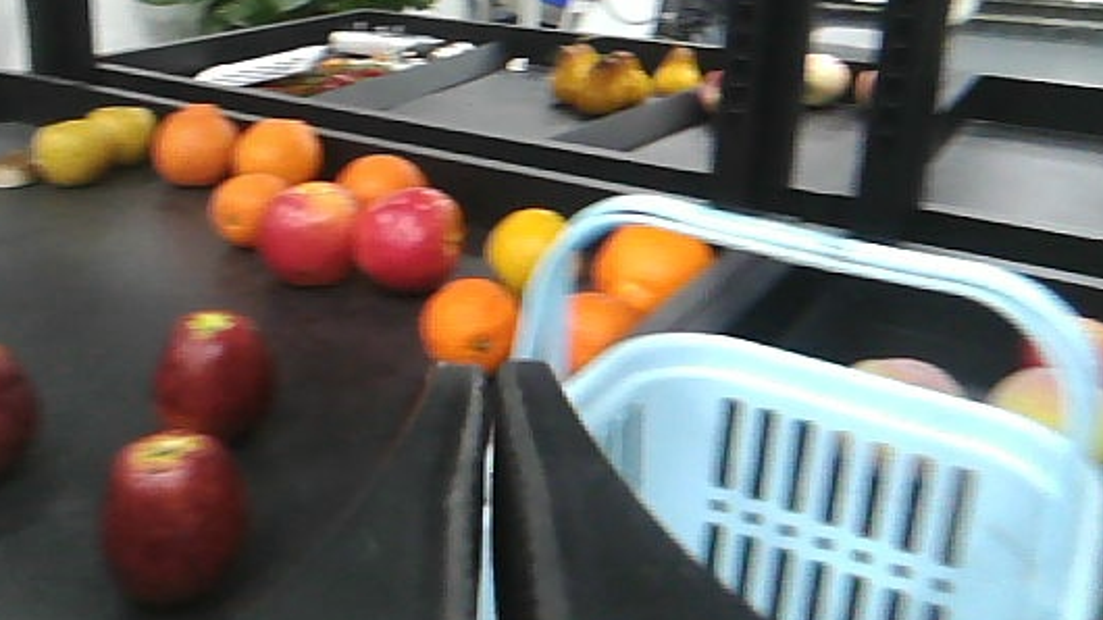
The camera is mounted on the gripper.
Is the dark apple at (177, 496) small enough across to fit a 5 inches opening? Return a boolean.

true

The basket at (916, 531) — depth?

17 inches

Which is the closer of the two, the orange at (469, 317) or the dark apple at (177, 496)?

the dark apple

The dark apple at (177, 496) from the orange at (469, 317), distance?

11 inches

